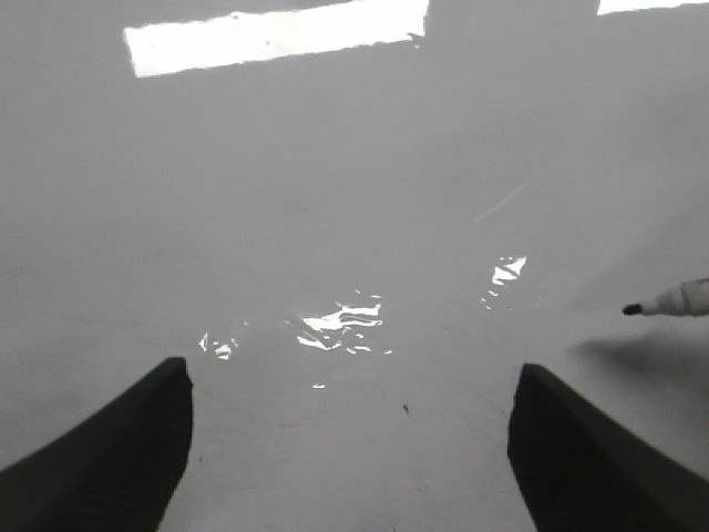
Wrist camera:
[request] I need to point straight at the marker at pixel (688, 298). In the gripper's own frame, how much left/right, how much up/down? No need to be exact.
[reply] 15 cm right, 3 cm down
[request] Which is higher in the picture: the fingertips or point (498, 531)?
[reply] the fingertips
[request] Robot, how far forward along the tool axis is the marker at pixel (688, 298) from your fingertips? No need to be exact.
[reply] 12 cm
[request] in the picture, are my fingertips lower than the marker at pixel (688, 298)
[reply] yes
